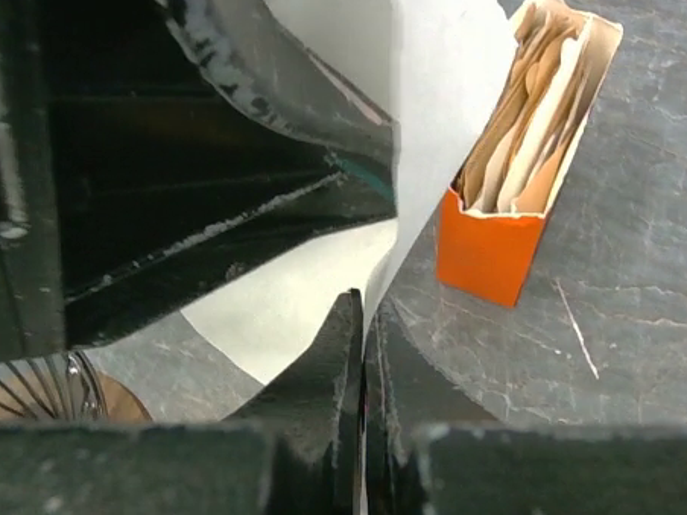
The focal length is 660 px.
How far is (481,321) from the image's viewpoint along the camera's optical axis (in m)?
0.423

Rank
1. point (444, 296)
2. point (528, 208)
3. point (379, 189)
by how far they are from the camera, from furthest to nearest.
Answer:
point (444, 296) → point (528, 208) → point (379, 189)

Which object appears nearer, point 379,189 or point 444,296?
point 379,189

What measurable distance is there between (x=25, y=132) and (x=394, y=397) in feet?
0.177

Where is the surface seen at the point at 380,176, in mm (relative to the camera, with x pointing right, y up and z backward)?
(7, 15, -122)

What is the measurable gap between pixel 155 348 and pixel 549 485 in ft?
1.409

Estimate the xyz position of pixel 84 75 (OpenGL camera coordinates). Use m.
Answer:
(-0.030, 0.021, -0.077)

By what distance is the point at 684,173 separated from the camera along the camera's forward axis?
0.451 metres

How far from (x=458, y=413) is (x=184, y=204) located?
0.175 feet

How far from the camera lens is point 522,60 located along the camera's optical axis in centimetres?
34.5

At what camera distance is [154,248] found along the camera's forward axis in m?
0.107

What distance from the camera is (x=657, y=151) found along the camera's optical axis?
0.460 metres

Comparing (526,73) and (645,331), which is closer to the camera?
(526,73)

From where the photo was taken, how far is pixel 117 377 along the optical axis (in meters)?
0.431

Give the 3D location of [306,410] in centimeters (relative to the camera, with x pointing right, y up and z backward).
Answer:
(-0.4, -1.9, -8.2)

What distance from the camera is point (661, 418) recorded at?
0.388 metres

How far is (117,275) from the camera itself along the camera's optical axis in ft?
0.347

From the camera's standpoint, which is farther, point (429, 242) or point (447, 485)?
point (429, 242)

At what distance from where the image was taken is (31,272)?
0.273 feet

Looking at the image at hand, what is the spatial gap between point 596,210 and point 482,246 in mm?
141

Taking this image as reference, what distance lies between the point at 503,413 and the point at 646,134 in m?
0.233

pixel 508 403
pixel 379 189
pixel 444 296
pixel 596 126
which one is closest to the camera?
pixel 379 189

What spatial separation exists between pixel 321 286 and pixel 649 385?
316 millimetres
